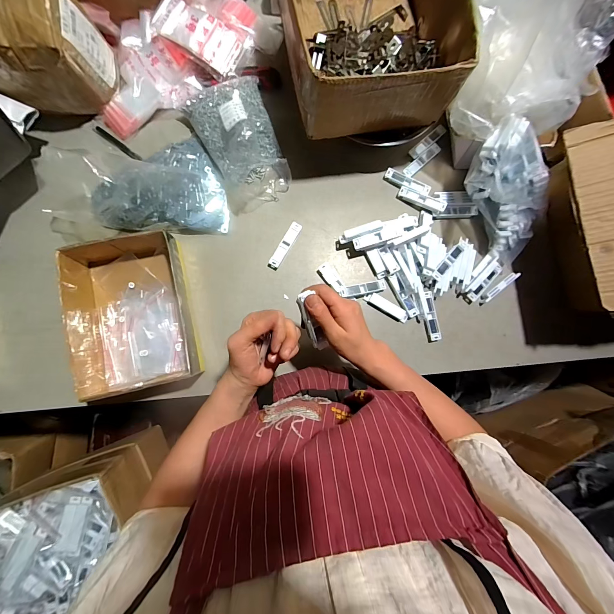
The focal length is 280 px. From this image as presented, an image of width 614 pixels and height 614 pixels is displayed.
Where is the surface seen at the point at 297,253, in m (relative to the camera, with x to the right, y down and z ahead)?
(-0.019, -0.103, 0.549)

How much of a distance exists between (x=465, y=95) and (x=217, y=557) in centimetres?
65.8

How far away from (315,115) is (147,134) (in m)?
0.339

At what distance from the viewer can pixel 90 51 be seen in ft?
1.544

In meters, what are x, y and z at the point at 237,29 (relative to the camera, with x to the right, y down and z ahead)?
(-0.135, -0.540, 0.552)

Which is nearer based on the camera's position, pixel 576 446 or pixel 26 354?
pixel 26 354

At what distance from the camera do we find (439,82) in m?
0.413

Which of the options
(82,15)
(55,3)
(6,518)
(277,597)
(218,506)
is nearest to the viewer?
(277,597)

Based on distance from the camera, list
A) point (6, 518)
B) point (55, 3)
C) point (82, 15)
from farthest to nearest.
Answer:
point (6, 518)
point (82, 15)
point (55, 3)

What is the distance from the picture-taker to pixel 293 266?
0.548 m

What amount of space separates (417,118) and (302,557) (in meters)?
0.609

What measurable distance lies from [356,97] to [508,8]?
287 mm

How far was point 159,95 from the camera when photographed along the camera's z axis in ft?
1.749

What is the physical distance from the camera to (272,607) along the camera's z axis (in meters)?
0.175

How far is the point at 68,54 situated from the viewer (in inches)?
17.13

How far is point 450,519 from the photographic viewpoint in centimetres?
20.5

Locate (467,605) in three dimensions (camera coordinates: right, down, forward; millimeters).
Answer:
(97, 180, 171)

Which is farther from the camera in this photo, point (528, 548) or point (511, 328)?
point (511, 328)

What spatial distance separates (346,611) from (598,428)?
0.753m

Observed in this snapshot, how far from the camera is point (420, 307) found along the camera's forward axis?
0.540 m

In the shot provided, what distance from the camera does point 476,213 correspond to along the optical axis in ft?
1.838

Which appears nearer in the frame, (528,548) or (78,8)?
(528,548)

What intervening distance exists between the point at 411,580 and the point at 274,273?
0.452 m
